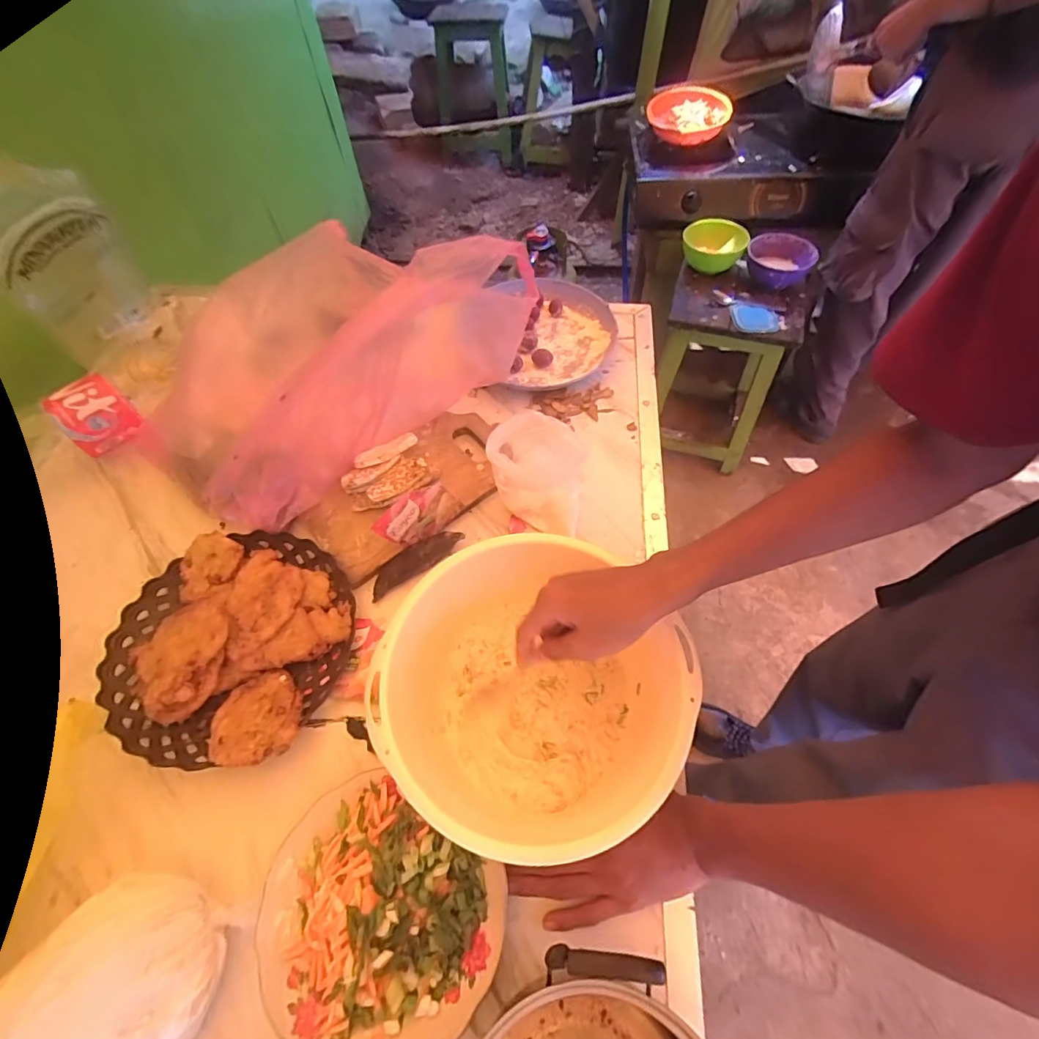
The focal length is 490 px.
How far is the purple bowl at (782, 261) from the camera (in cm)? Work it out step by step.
Edges: (746, 259), (818, 259)
Actual size ≈ 17.8 cm
Size in the image = 818 - 746 = 72 px
Depth = focal length · actual size / size in the image = 490 · 17.8 / 72 = 121.1 cm
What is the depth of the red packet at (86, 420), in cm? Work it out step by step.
Edges: (66, 385), (120, 446)
Actual size ≈ 9.5 cm
Size in the image = √((120 - 66)² + (446 - 385)²) = 81 px
Depth = focal length · actual size / size in the image = 490 · 9.5 / 81 = 57.5 cm
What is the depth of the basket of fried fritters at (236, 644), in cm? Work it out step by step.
Edges: (103, 655), (350, 653)
Actual size ≈ 23.9 cm
Size in the image = √((350 - 103)² + (655 - 653)²) = 247 px
Depth = focal length · actual size / size in the image = 490 · 23.9 / 247 = 47.4 cm
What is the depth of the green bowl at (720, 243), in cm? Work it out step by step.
Edges: (682, 242), (749, 242)
Actual size ≈ 16.8 cm
Size in the image = 749 - 682 = 67 px
Depth = focal length · actual size / size in the image = 490 · 16.8 / 67 = 122.9 cm
